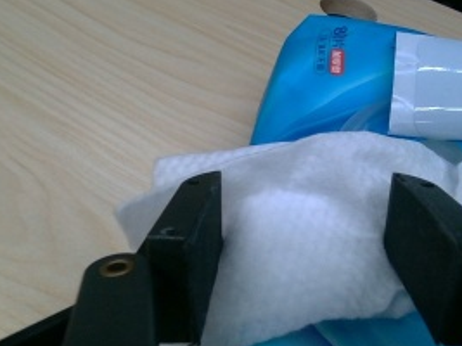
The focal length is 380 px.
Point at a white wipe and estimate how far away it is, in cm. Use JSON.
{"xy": [308, 217], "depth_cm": 9.3}
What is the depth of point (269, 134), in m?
0.134
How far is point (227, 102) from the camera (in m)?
0.218
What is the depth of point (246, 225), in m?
0.092
